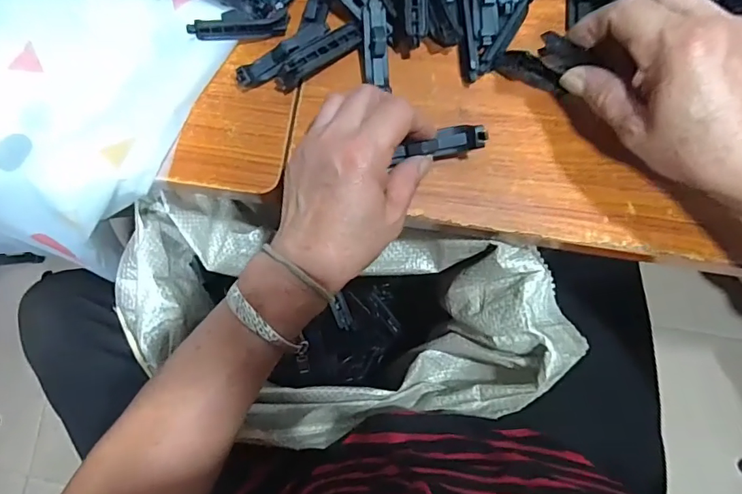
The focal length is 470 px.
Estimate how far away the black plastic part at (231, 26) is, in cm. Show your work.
Edge pixels: (186, 26), (287, 23)
Actual span ≈ 7.7 cm
Span in the image = √((287 − 186)² + (26 − 23)²) = 101 px
Distance from the camera = focal length × actual span ÷ span in the image = 470 × 7.7 ÷ 101 = 35.8 cm
